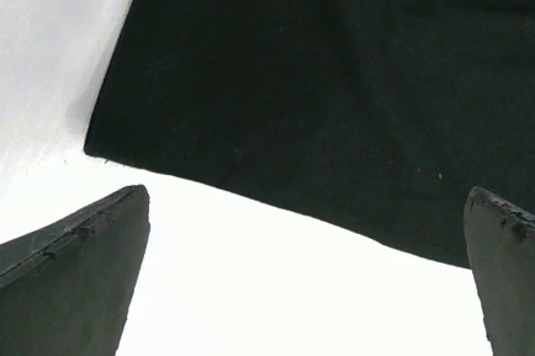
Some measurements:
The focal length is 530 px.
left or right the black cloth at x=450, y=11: right
